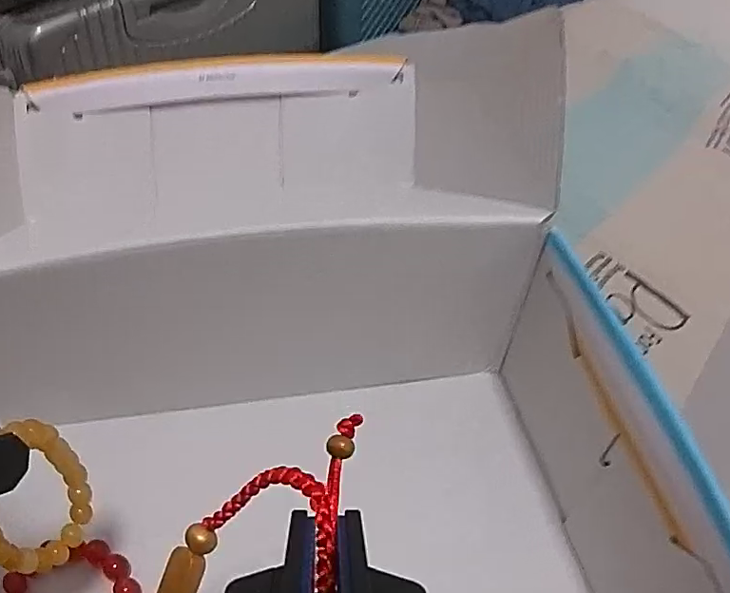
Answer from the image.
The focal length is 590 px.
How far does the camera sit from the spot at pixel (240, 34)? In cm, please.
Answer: Roughly 72.6 cm
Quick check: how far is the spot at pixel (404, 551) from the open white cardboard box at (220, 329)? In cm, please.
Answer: Roughly 15.1 cm
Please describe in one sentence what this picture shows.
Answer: The picture shows a dark gripper holding a braided red cord with gold-coloured beads inside an open white box, with yellow and red beaded bracelets lying to the left.
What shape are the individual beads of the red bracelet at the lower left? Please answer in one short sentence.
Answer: The beads of the red bracelet are round.
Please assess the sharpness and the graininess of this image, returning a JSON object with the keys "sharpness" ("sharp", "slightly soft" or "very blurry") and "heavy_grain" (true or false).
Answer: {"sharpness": "slightly soft", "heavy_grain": false}
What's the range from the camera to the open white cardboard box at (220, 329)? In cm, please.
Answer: Roughly 30.1 cm
